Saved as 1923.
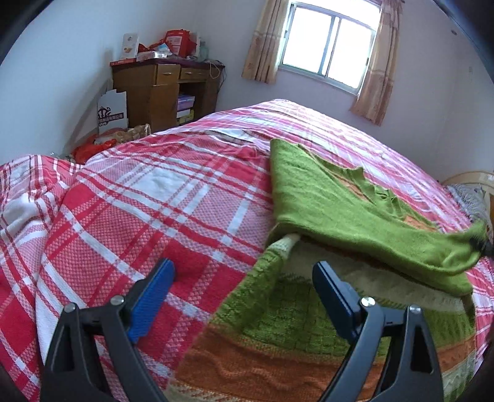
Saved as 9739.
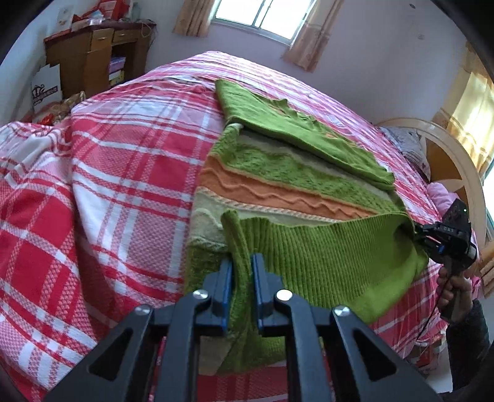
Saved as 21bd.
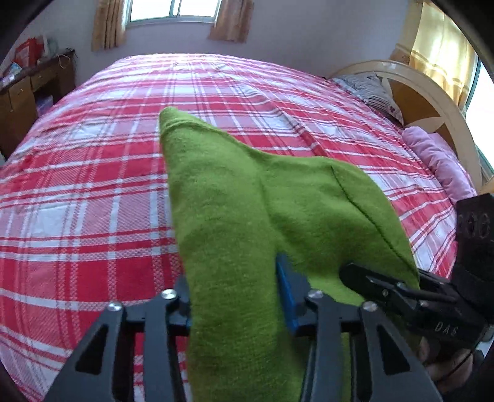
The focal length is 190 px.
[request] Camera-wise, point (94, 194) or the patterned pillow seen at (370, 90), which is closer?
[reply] point (94, 194)
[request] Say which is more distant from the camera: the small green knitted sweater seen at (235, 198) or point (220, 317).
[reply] small green knitted sweater seen at (235, 198)
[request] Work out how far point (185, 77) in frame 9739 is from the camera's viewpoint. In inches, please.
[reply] 10.9
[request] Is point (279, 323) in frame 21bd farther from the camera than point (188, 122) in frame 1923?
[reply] No
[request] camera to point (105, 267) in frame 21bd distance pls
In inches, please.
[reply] 4.1
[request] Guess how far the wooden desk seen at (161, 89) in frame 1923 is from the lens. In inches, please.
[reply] 42.4
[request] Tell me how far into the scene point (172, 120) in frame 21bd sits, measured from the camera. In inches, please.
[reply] 6.3
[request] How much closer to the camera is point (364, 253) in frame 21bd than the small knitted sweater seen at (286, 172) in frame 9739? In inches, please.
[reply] 2.4
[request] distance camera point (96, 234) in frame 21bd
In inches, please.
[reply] 4.6
